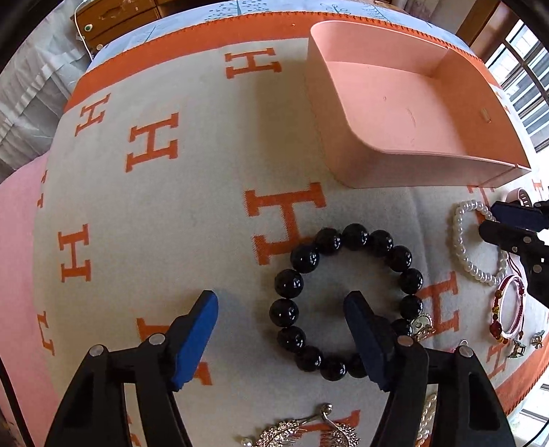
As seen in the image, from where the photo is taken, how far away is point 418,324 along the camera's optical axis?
0.121m

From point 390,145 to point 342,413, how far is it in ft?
0.649

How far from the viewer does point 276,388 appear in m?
0.115

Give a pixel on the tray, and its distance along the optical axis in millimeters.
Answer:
(354, 150), 105 millimeters

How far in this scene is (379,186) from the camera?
0.140m

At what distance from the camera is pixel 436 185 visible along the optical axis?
14.0 cm

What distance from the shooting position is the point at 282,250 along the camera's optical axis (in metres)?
0.134

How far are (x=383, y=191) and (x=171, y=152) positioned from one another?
154 millimetres

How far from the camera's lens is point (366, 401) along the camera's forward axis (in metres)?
0.110

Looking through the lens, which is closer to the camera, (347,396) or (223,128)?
(347,396)

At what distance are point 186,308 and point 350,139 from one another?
0.134m

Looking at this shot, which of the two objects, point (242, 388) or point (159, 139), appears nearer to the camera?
point (242, 388)

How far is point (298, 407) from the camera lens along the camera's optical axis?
4.38 inches

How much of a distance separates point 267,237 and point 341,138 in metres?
0.071

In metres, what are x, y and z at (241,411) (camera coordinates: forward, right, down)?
(0.111, -0.023, 0.125)

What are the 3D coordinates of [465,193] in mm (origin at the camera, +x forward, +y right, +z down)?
(141, 164, -30)

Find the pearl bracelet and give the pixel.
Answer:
(464, 242)

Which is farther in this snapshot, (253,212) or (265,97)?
(265,97)

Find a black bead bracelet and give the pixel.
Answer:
(344, 301)

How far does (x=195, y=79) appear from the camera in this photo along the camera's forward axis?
167 mm
